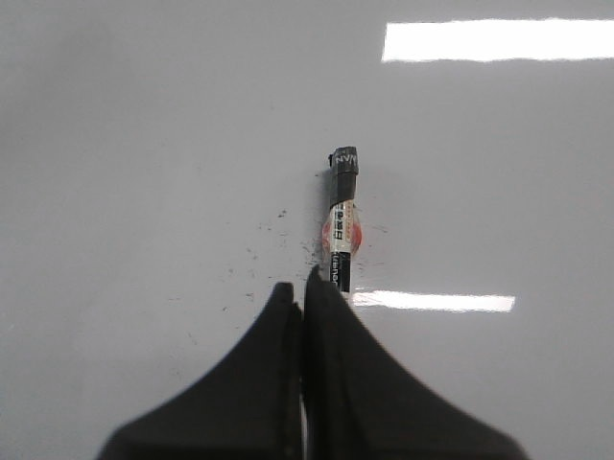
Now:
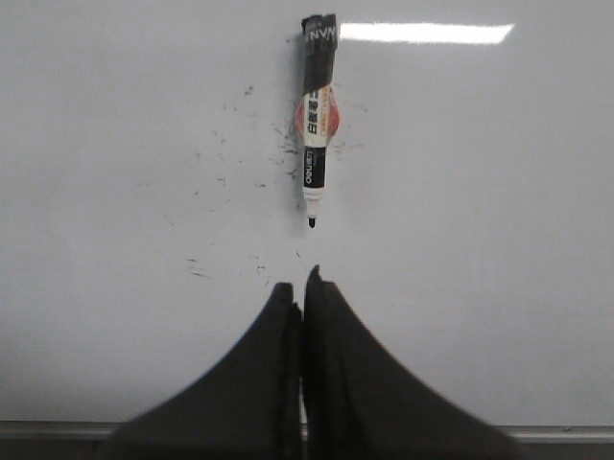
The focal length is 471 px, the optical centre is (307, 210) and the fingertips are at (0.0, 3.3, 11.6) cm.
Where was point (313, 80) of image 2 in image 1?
[338, 193]
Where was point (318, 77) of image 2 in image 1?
[342, 191]
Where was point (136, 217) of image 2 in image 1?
[161, 332]
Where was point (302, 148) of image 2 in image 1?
[328, 259]
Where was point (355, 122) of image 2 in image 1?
[376, 242]
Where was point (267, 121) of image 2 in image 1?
[296, 240]
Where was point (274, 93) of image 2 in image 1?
[304, 216]
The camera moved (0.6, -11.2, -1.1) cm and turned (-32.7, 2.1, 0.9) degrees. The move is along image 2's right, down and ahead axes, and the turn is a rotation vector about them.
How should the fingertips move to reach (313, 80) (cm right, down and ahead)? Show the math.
Match in image 1: (338, 193)
Lens distortion: small
With the camera's turn undone = (338, 193) rotated by (32.7, -2.1, -0.9) degrees = (322, -117)
Shift in y = -117 − 80 = -197 px
Pixels from centre = -117 − 210 = -327 px
Depth = (focal length × move down − pixels from centre × move ahead) ÷ shift = (471 × (-11.2) − (-327) × (-1.1)) ÷ (-197) = (-5275.2 − 359.7) ÷ (-197) = -5634.9 ÷ (-197) = 28.6 cm
Right of the camera = (x − centre x) × depth ÷ focal length = (313 − 307) × 28.6 ÷ 471 = 0.4 cm
Down from the camera = (y − centre y) × depth ÷ focal length = (80 − 210) × 28.6 ÷ 471 = -7.9 cm
From the fingertips = (right, down, depth) − fingertips = (0.4, -7.9, 28.6) − (0.0, 3.3, 11.6) = (0.4, -11.2, 17.0) cm
If I closed now, would that point be between the fingertips? no
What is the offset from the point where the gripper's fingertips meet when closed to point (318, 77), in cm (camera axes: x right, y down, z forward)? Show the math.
Match in image 1: (342, 191)
Lens distortion: small
With the camera's turn undone = (342, 191) rotated by (32.7, -2.1, -0.9) degrees = (327, -120)
Shift in y = -120 − 77 = -197 px
Pixels from centre = -120 − 210 = -330 px
Depth = (focal length × move down − pixels from centre × move ahead) ÷ shift = (471 × (-11.2) − (-330) × (-1.1)) ÷ (-197) = (-5275.2 − 363) ÷ (-197) = -5638.2 ÷ (-197) = 28.6 cm
Right of the camera = (x − centre x) × depth ÷ focal length = (318 − 307) × 28.6 ÷ 471 = 0.7 cm
Down from the camera = (y − centre y) × depth ÷ focal length = (77 − 210) × 28.6 ÷ 471 = -8.1 cm
From the fingertips = (right, down, depth) − fingertips = (0.7, -8.1, 28.6) − (0.0, 3.3, 11.6) = (0.7, -11.4, 17.0) cm
If I closed now, would that point be between the fingertips? no
